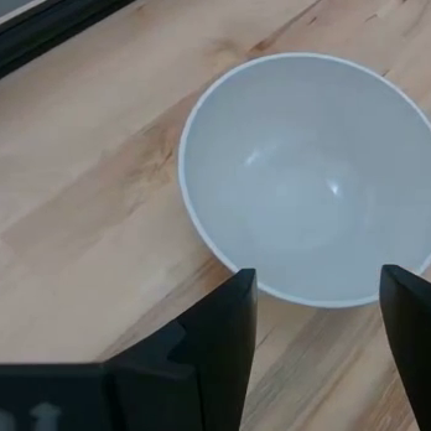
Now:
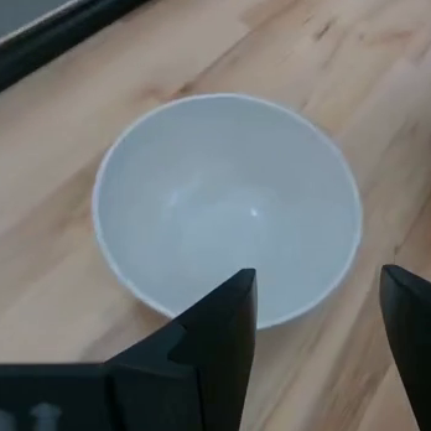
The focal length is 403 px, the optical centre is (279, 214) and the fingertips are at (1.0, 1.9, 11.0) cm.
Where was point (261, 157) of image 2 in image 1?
[346, 126]
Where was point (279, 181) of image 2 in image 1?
[361, 154]
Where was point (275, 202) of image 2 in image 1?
[354, 176]
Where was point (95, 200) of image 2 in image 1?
[182, 153]
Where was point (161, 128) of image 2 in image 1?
[247, 84]
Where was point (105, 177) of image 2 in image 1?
[192, 131]
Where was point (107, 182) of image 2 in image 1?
[192, 136]
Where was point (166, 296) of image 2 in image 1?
[238, 258]
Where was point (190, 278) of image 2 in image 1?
[260, 242]
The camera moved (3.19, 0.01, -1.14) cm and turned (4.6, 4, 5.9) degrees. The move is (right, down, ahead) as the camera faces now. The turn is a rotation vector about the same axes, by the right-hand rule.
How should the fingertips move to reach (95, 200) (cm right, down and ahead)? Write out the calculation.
In image 1: (182, 153)
Lens distortion: small
Without the rotation = (182, 153) rotated by (-4.6, -4, -5.9) degrees = (148, 197)
Parallax in x = 148 - 95 = 53 px
Pixels from centre = 148 - 279 = -131 px
Depth = (focal length × move right - pixels from centre × move ahead) / parallax = (403 × 3.19 - (-131) × (-1.14)) / 53 = (1285.57 - 149.34) / 53 = 1136.23 / 53 = 21.4 cm
Right of the camera = (x - centre x) × depth / focal length = (95 - 279) × 21.4 / 403 = -9.8 cm
Down from the camera = (y - centre y) × depth / focal length = (200 - 214) × 21.4 / 403 = -0.7 cm
From the fingertips = (right, down, depth) - fingertips = (-9.8, -0.7, 21.4) - (1.0, 1.9, 11.0) = (-10.8, -2.6, 10.4) cm
Would the fingertips close on that exact spot? no
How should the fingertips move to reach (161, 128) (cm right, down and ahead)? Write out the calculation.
In image 1: (247, 84)
Lens distortion: small
Without the rotation = (247, 84) rotated by (-4.6, -4, -5.9) degrees = (208, 123)
Parallax in x = 208 - 161 = 47 px
Pixels from centre = 208 - 279 = -71 px
Depth = (focal length × move right - pixels from centre × move ahead) / parallax = (403 × 3.19 - (-71) × (-1.14)) / 47 = (1285.57 - 80.94) / 47 = 1204.63 / 47 = 25.6 cm
Right of the camera = (x - centre x) × depth / focal length = (161 - 279) × 25.6 / 403 = -7.5 cm
Down from the camera = (y - centre y) × depth / focal length = (128 - 214) × 25.6 / 403 = -5.5 cm
From the fingertips = (right, down, depth) - fingertips = (-7.5, -5.5, 25.6) - (1.0, 1.9, 11.0) = (-8.5, -7.4, 14.6) cm
Would the fingertips close on that exact spot? no
